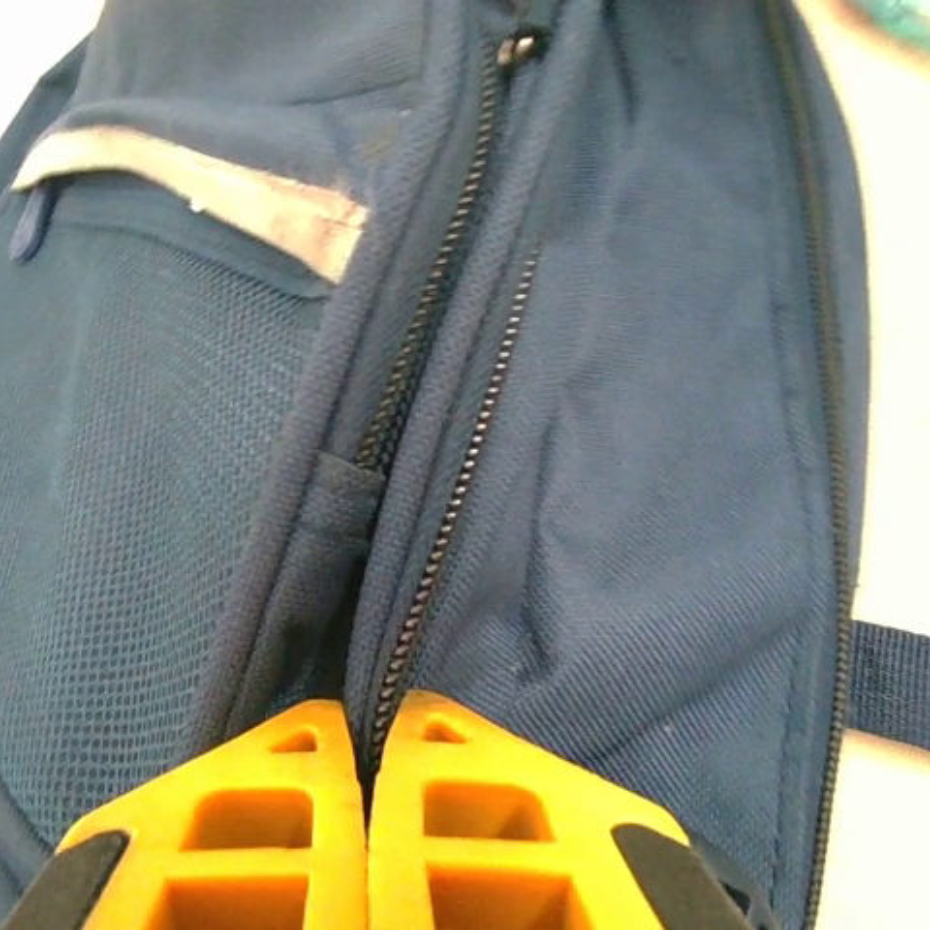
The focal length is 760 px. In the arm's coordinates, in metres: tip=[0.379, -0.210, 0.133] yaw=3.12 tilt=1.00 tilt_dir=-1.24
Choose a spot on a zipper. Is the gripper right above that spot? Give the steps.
Zipper: pixel (779, 28)
Spot straight below the gripper: (582, 783)
Error right in the picture ≈ 0.073 m
Error up in the picture ≈ 0.132 m
Picture right, in the arm's axes = (cos(yaw), sin(yaw)) = (cos(3.12), sin(3.12)) = (-1.000, 0.022)
Picture up, in the arm's axes = (-sin(yaw), cos(yaw)) = (-0.022, -1.000)
Move = error right × picture right + error up × picture up = 0.073 × (-1.000, 0.022) + 0.132 × (-0.022, -1.000) = (-0.076, -0.130) m
New position = tip + move = (0.379, -0.210) + (-0.076, -0.130) = (0.303, -0.340) m
Length of the move = √((-0.076)² + (-0.130)²) = 0.151 m
Lined up (within 0.02 m)? 0.151 ≥ 0.02, so no
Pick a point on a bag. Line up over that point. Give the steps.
Bag: pixel (361, 353)
Spot straight below the gripper: (582, 783)
Error right in the picture ≈ 0.007 m, after correcting for the viewing angle (in raw pixels, the point is left of the landing spot)
Error up in the picture ≈ 0.046 m
Picture right, in the arm's axes = (cos(yaw), sin(yaw)) = (cos(3.12), sin(3.12)) = (-1.000, 0.022)
Picture up, in the arm's axes = (-sin(yaw), cos(yaw)) = (-0.022, -1.000)
Move = error right × picture right + error up × picture up = 0.007 × (-1.000, 0.022) + 0.046 × (-0.022, -1.000) = (-0.008, -0.046) m
New position = tip + move = (0.379, -0.210) + (-0.008, -0.046) = (0.371, -0.256) m
Length of the move = √((-0.008)² + (-0.046)²) = 0.047 m
Lined up before the move (within 0.02 m)? 0.047 ≥ 0.02, so no
